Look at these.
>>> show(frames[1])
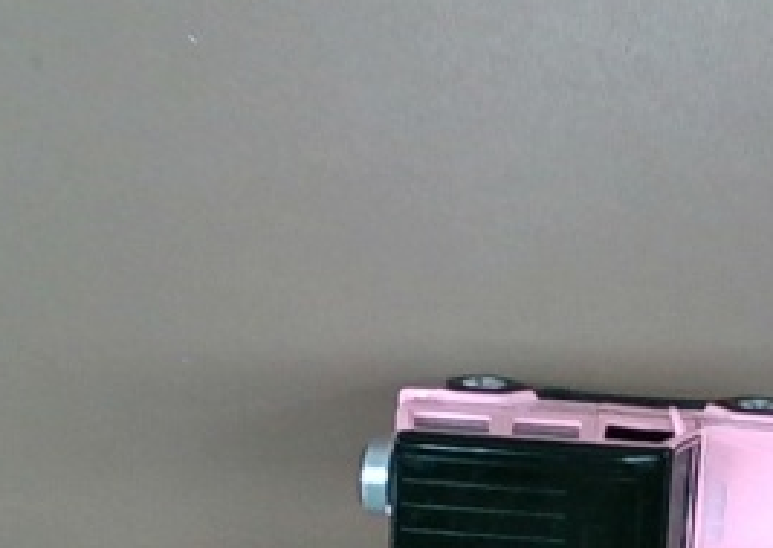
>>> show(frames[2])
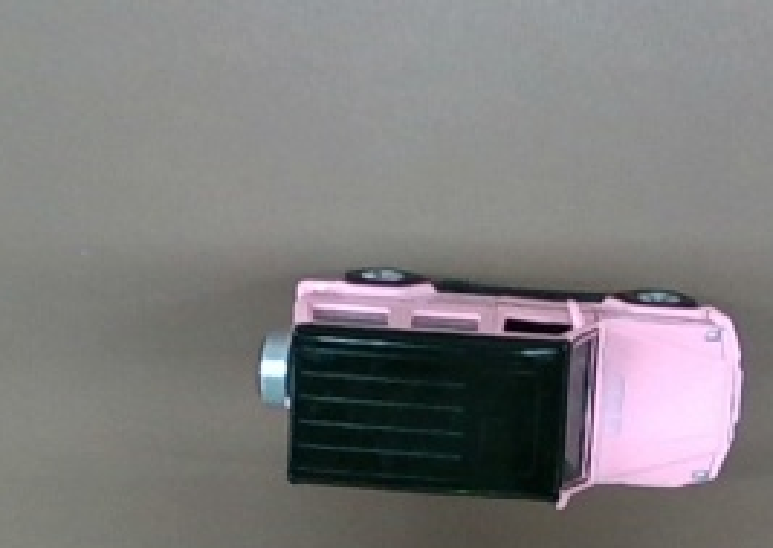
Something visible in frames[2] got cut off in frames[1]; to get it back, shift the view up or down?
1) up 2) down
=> 2) down
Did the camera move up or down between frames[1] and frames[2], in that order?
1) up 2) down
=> 2) down
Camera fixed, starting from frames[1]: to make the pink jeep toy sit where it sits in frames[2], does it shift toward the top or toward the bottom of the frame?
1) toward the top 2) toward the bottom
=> 1) toward the top
